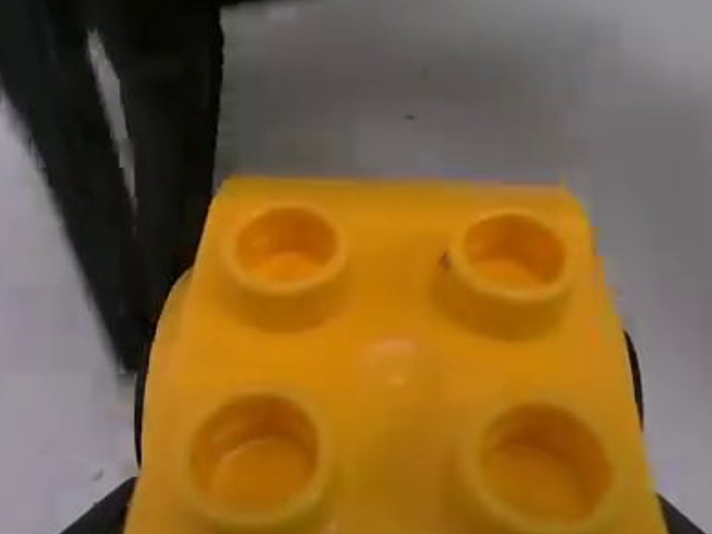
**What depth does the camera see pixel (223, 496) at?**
It's about 6.2 cm away.

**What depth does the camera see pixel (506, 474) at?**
It's about 6.3 cm away.

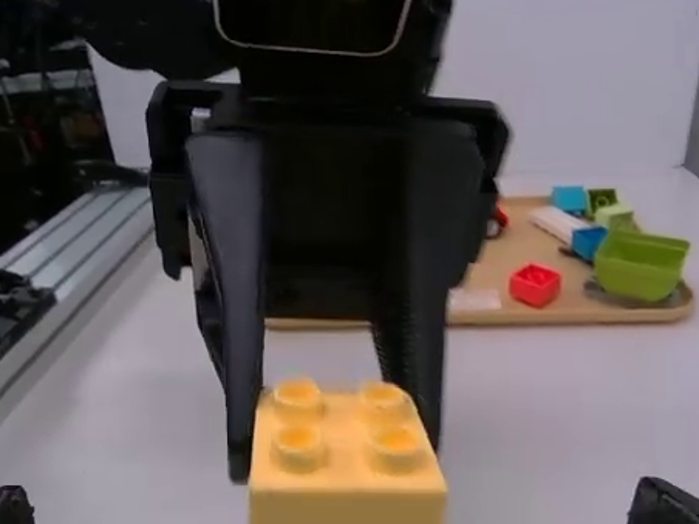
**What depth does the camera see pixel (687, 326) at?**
It's about 48.4 cm away.

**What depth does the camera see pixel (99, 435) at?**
It's about 41.7 cm away.

